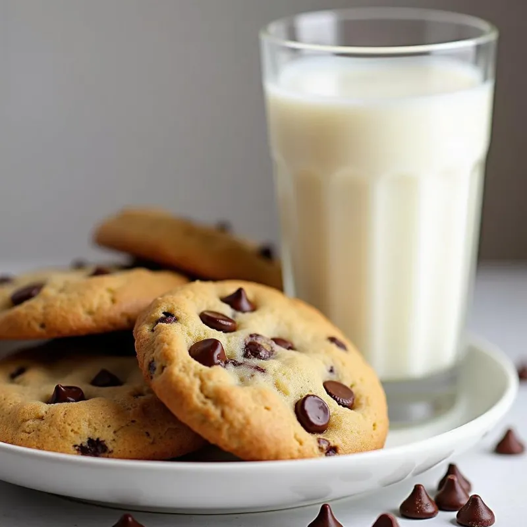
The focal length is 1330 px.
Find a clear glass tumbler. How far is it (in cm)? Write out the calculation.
Position in the image: (383, 182)
Edge pixels: (366, 11), (406, 419)
Span in pixels = √((406 − 366)² + (419 − 11)²) = 410 px
True span ≈ 14.0 cm
Depth = focal length × true span ÷ span in pixels = 1330 × 14.0 ÷ 410 = 45.4 cm
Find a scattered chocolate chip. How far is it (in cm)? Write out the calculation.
Position in the image: (418, 504)
Edge pixels: (399, 507), (435, 503)
Span in pixels = √((435 − 399)² + (507 − 503)²) = 36 px
True span ≈ 1.1 cm
Depth = focal length × true span ÷ span in pixels = 1330 × 1.1 ÷ 36 = 40.6 cm
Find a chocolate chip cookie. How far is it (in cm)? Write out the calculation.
Position in the image: (259, 373)
Edge pixels: (138, 318), (385, 429)
Span in pixels = √((385 − 138)² + (429 − 318)²) = 271 px
True span ≈ 7.8 cm
Depth = focal length × true span ÷ span in pixels = 1330 × 7.8 ÷ 271 = 38.3 cm
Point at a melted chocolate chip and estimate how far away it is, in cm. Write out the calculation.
Position in the image: (218, 321)
Edge pixels: (199, 314), (236, 328)
Span in pixels = √((236 − 199)² + (328 − 314)²) = 40 px
True span ≈ 1.2 cm
Depth = focal length × true span ÷ span in pixels = 1330 × 1.2 ÷ 40 = 39.9 cm
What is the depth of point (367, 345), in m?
0.465
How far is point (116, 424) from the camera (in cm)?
37.8
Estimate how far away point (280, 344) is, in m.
0.403
